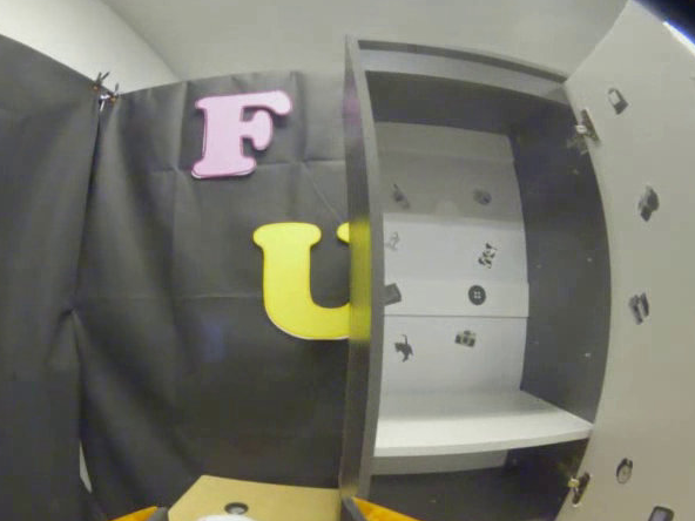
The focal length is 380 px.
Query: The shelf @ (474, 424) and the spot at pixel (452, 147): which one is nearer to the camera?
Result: shelf @ (474, 424)
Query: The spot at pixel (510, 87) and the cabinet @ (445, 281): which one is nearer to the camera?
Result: spot at pixel (510, 87)
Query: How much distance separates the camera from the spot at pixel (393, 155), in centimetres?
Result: 76
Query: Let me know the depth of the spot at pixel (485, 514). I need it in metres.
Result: 0.49
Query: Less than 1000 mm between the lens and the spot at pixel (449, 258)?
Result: yes
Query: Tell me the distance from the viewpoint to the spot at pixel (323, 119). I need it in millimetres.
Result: 1058
